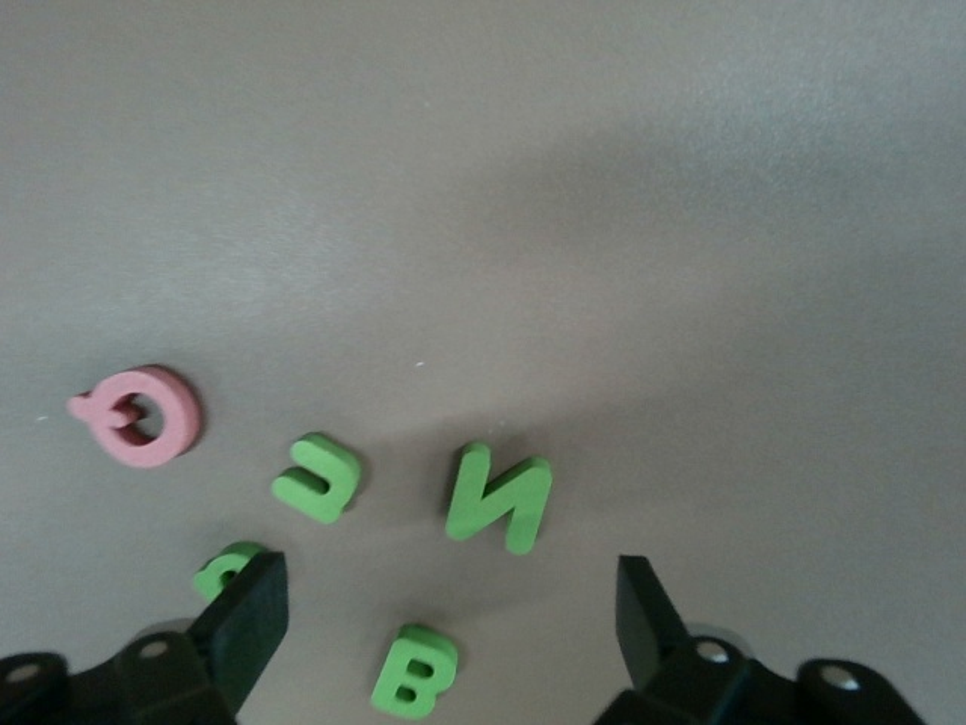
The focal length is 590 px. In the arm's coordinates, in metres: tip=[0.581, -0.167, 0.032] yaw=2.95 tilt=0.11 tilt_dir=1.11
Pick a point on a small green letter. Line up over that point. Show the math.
Small green letter: pixel (518, 494)
Spot straight below the gripper: (459, 538)
Error right in the picture ≈ 0.019 m
Error up in the picture ≈ 0.016 m
Picture right, in the arm's axes = (cos(yaw), sin(yaw)) = (cos(2.95), sin(2.95)) = (-0.982, 0.190)
Picture up, in the arm's axes = (-sin(yaw), cos(yaw)) = (-0.190, -0.982)
Move = error right × picture right + error up × picture up = 0.019 × (-0.982, 0.190) + 0.016 × (-0.190, -0.982) = (-0.022, -0.012) m
Goal = tip + move = (0.581, -0.167) + (-0.022, -0.012) = (0.559, -0.179) m
Length of the move = √((-0.022)² + (-0.012)²) = 0.025 m
Lined up before moving (within 0.02 m)? 0.025 ≥ 0.02, so no
